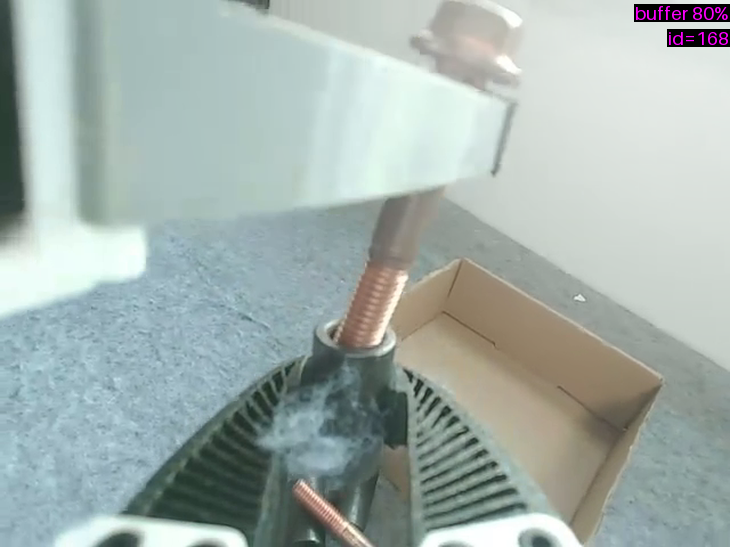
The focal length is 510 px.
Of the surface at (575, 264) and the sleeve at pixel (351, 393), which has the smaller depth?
The sleeve at pixel (351, 393) is closest.

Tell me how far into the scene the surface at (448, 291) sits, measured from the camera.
39.1 cm.

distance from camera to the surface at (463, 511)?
Looks like 8.1 cm.

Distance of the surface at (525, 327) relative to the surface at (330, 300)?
Roughly 14.5 cm.

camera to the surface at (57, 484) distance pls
Roughly 23.7 cm.

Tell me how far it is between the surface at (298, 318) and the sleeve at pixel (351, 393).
Around 26.6 cm, point to point.

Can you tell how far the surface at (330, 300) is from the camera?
Approximately 39.5 cm.

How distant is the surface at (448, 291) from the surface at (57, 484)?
Straight line: 26.8 cm.

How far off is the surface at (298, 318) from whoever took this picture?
36.8 cm, roughly.

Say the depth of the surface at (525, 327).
It's about 36.1 cm away.

